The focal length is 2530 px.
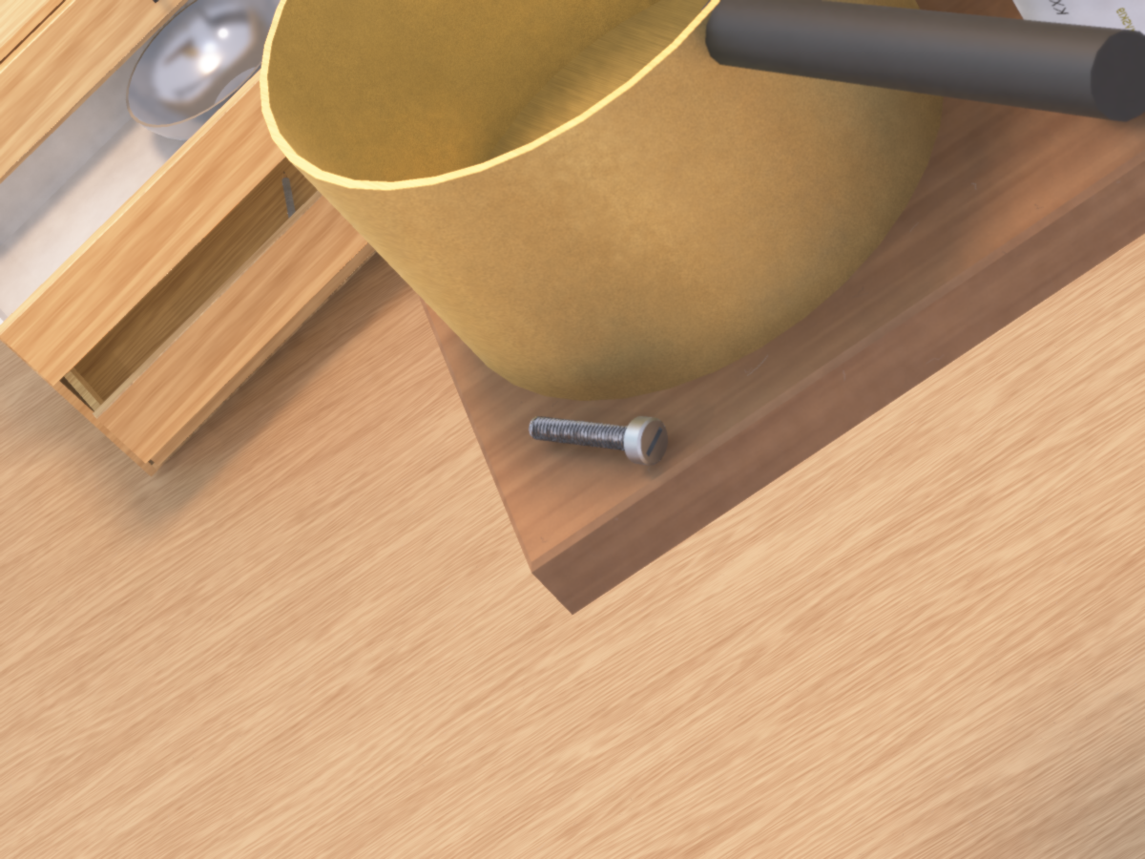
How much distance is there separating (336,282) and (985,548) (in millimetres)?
872

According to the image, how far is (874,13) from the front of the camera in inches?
26.44

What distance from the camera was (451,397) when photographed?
2.41 m

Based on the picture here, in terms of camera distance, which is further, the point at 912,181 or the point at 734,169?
the point at 912,181

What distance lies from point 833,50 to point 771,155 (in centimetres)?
9.0

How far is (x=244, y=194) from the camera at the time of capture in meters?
2.28

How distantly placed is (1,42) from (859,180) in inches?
65.17

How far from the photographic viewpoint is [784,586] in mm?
2045

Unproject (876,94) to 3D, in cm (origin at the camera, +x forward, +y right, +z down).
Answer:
(79.4, 9.5, -10.5)

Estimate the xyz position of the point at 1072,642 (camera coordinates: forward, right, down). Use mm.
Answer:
(1866, 369, 157)

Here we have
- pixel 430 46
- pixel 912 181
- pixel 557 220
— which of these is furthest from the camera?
pixel 430 46

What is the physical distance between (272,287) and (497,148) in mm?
1496

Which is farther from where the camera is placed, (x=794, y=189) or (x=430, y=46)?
(x=430, y=46)

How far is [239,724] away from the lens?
2.29 meters

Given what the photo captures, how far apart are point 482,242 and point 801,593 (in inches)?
50.76

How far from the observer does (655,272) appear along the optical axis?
2.562 ft

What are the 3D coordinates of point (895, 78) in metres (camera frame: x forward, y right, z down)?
(0.663, 0.085, -0.092)

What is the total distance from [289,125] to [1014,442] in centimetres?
125.9

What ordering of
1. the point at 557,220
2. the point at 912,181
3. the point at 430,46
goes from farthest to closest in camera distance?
the point at 430,46 > the point at 912,181 > the point at 557,220

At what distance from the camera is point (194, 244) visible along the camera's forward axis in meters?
2.27

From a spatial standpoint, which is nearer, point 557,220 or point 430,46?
point 557,220

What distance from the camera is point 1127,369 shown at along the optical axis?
1992mm

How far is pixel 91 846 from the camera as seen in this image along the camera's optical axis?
2298mm
